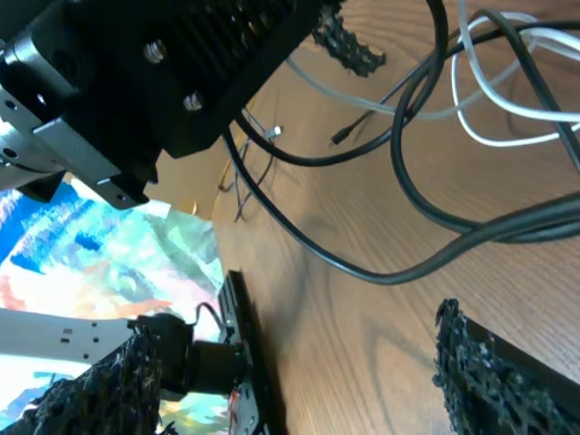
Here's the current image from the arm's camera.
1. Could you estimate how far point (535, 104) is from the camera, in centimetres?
Approximately 25.3 cm.
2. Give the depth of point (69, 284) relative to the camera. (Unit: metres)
Approximately 1.006 m.
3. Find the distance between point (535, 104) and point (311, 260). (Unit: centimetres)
Approximately 28.2 cm.
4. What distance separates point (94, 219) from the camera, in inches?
Approximately 37.6 in.
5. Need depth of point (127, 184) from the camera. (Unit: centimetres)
Approximately 14.3 cm.
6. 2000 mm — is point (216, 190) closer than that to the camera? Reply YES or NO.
YES.
